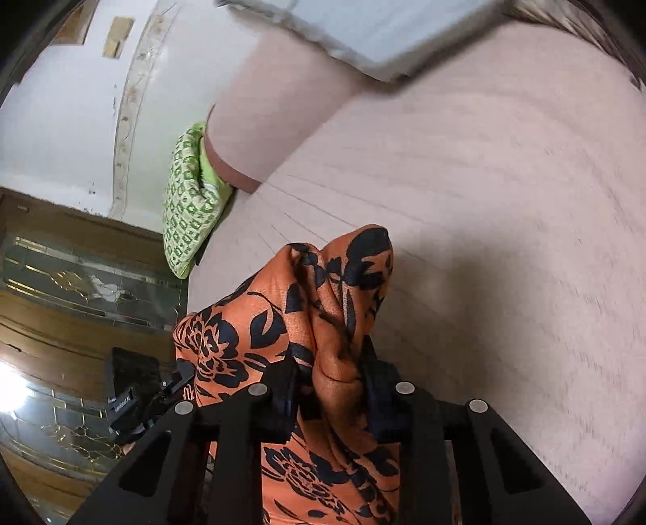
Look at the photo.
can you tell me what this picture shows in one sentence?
a black gripper is pinching a piece of orange floral fabric over a pale bed or couch, with a green patterned pillow and wooden doors with decorative glass off to the side.

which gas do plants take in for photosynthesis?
carbon dioxide

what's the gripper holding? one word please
cloth

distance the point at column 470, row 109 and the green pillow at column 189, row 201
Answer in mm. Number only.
711

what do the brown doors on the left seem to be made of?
wood with glass panels

